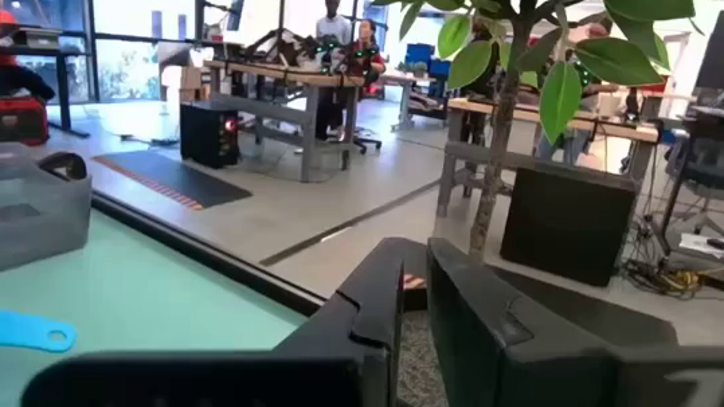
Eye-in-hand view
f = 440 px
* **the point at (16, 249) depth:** 0.44 m
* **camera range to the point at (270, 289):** 0.44 m
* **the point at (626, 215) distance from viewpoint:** 2.36 m
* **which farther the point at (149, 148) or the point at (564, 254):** The point at (149, 148)
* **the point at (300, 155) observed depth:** 3.62 m
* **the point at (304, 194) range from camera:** 3.01 m
